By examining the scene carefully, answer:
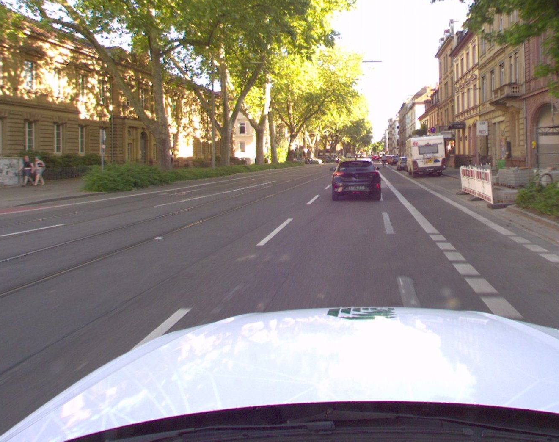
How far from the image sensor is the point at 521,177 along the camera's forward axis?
571 inches

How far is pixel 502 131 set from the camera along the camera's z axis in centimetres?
2663

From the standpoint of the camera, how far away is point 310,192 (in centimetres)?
1726

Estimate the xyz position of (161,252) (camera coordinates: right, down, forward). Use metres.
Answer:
(-1.82, 0.44, 7.31)

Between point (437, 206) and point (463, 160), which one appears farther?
point (463, 160)

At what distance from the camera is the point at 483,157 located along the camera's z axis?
102 feet

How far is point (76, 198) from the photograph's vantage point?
19.2m

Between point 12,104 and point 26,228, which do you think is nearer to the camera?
point 26,228

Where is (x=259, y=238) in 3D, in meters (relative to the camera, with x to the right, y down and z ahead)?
(-0.29, 0.29, 7.98)

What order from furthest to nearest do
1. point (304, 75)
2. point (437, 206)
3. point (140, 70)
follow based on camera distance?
point (304, 75)
point (140, 70)
point (437, 206)

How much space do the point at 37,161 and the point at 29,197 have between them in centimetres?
629

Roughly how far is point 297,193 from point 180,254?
34.1ft

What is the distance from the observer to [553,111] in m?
20.2

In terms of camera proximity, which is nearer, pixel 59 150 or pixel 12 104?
pixel 12 104

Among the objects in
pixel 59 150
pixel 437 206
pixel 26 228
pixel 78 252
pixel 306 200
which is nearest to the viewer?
pixel 78 252

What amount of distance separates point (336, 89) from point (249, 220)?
4751 centimetres

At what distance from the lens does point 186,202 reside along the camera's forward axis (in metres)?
15.4

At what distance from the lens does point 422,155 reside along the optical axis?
86.3 ft

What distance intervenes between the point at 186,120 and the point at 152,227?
4581 cm

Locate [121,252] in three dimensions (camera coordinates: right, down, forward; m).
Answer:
(-2.53, 0.45, 7.66)

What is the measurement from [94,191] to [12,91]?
574 inches

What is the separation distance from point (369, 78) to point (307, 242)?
5525 cm

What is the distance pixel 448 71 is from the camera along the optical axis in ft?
145
